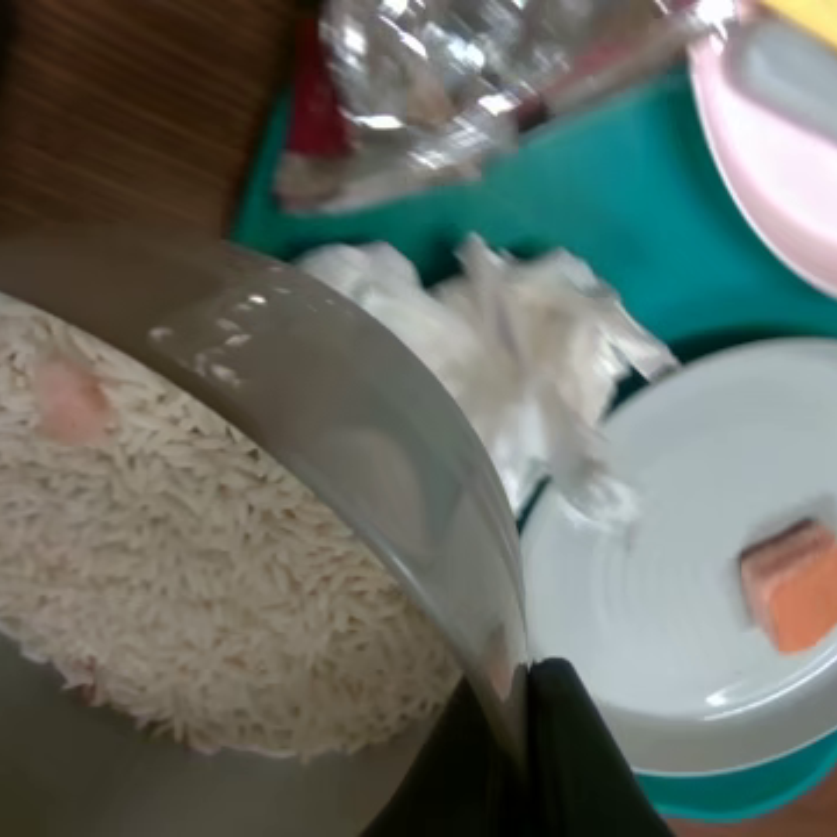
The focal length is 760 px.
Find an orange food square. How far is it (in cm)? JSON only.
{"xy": [800, 584], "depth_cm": 27.4}
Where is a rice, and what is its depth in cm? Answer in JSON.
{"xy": [149, 554], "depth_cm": 11.2}
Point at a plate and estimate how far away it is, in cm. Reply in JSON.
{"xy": [793, 428], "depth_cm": 27.5}
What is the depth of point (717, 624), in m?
0.303
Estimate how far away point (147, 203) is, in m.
0.210
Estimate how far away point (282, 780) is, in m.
0.121
